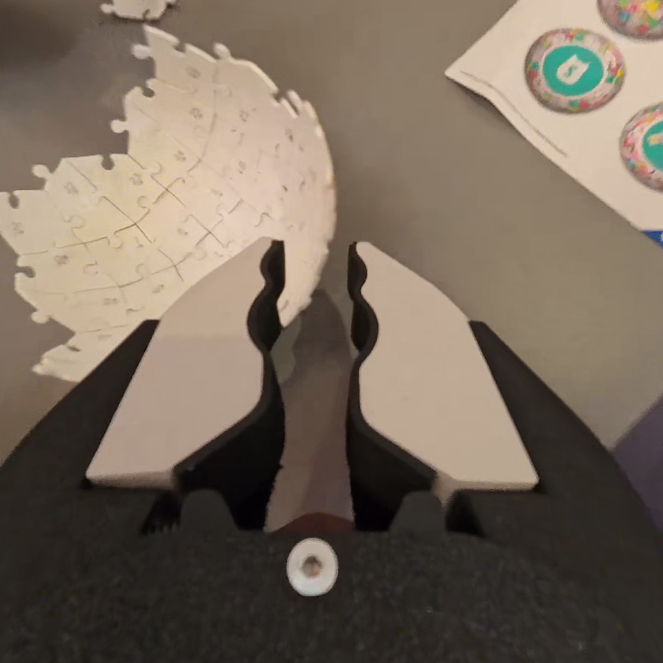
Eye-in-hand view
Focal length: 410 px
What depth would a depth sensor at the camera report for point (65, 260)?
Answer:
17.4 cm.
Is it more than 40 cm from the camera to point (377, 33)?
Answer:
Nope.
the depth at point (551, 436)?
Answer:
7.4 cm.
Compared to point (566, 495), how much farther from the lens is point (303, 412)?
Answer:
13.1 cm.
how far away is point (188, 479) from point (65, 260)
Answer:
15.5 cm.
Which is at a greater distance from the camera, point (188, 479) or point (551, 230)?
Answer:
Point (551, 230).
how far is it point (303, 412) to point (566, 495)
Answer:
14.0 cm.
